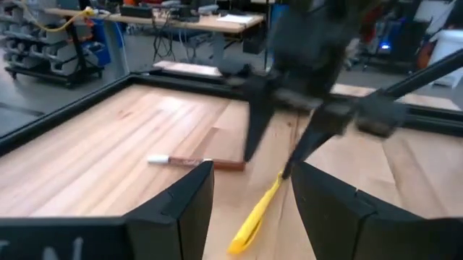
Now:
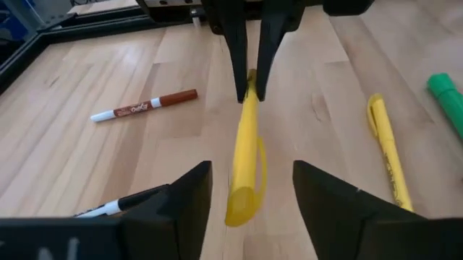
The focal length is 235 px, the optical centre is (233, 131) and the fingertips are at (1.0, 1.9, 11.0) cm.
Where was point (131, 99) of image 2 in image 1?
[185, 152]
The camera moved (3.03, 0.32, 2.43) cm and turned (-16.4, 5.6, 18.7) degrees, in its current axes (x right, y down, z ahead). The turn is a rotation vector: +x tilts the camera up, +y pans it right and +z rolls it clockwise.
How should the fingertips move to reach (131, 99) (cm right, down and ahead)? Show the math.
Same point in image 1: (185, 152)
Lens distortion: small
Corrected for the turn = (185, 152) rotated by (16.4, -5.6, -18.7) degrees = (159, 104)
Shift in x = 159 - 131 = 28 px
Pixels from centre = 159 - 233 = -74 px
Depth = (focal length * move right - pixels from centre * move ahead) / shift = (235 * 3.03 - (-74) * 2.43) / 28 = (712.05 - (-179.82)) / 28 = 891.87 / 28 = 31.9 cm
Right of the camera: about -13.9 cm
Down from the camera: about -4.5 cm
Offset = (right, down, depth) - fingertips = (-13.9, -4.5, 31.9) - (1.0, 1.9, 11.0) = (-14.9, -6.4, 20.9) cm
Between the fingers? no
